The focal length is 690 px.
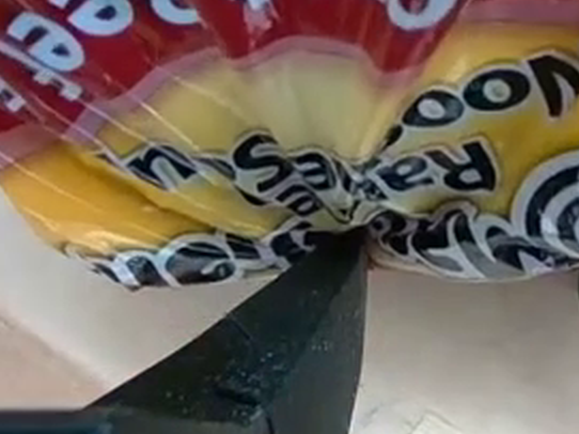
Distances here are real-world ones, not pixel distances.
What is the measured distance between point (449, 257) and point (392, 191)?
1.3 cm

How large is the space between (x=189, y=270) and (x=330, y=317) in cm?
3.0

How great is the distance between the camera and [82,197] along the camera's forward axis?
3.89 inches

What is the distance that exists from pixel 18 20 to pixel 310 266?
0.044 m

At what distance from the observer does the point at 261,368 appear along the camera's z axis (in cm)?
6.9

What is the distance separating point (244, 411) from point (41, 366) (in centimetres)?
7.9

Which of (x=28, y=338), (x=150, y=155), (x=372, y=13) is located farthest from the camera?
(x=28, y=338)

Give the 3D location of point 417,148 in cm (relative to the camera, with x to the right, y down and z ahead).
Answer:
(1.5, -0.8, 7.9)

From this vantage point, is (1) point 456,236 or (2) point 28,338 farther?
(2) point 28,338

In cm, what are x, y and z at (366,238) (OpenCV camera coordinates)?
(1.1, 0.3, 9.9)

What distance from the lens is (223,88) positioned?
0.270 ft

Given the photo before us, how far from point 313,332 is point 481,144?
0.027 meters

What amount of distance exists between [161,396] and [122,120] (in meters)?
0.037

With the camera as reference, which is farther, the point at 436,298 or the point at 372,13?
the point at 436,298

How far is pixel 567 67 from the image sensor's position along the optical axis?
66 mm

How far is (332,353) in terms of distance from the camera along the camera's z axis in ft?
0.269

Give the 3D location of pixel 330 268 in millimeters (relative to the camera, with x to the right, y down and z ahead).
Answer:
(6, 7, 93)

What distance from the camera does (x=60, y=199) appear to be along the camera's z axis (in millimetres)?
98

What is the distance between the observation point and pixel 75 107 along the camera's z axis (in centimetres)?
8.9

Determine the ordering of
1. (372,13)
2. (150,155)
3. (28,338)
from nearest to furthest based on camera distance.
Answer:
1. (372,13)
2. (150,155)
3. (28,338)

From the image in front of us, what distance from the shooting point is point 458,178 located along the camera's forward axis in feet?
0.265

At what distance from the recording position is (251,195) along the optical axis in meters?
0.094

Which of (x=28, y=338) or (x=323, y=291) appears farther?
(x=28, y=338)
